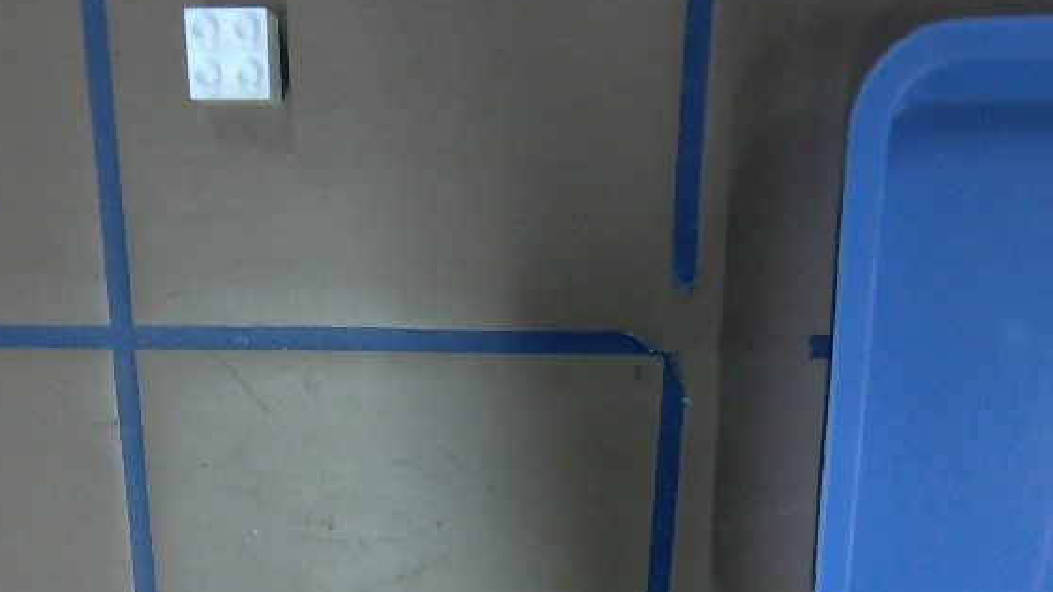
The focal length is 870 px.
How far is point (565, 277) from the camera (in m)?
0.369
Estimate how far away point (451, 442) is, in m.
0.390
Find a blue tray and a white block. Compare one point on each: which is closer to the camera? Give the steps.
Blue tray: at (933, 585), depth ≈ 39.4 cm
White block: at (233, 49), depth ≈ 33.3 cm
Comparison: 33.3 < 39.4
Closer to the camera: white block
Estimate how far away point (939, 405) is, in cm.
37.2
